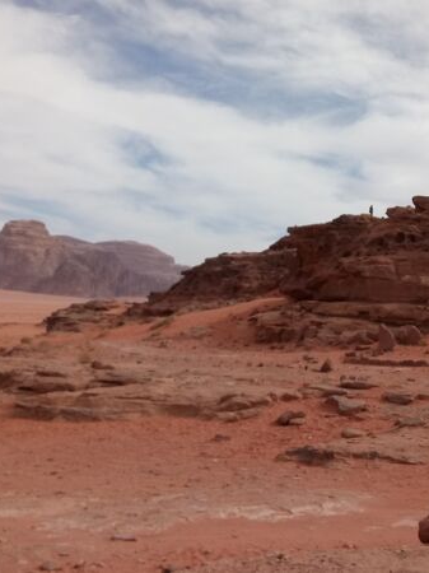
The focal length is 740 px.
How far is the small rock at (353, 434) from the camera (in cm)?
1118.0
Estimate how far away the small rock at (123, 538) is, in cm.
665.6
